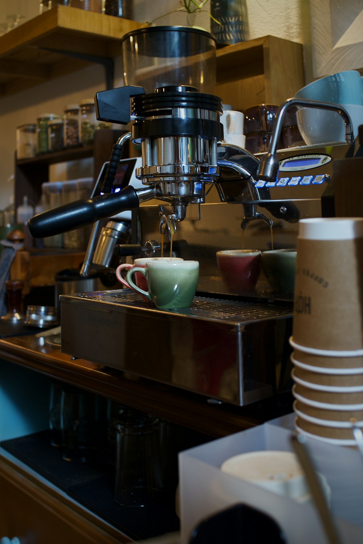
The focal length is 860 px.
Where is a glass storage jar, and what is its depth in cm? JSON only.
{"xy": [89, 122], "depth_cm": 258.6}
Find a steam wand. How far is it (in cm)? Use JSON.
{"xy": [105, 189], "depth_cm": 135.3}
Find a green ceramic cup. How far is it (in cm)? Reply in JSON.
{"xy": [168, 283], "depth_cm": 126.1}
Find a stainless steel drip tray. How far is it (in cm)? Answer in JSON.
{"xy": [183, 341], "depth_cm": 121.3}
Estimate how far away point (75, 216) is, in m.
1.230
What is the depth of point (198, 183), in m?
1.314
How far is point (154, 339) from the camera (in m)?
1.263
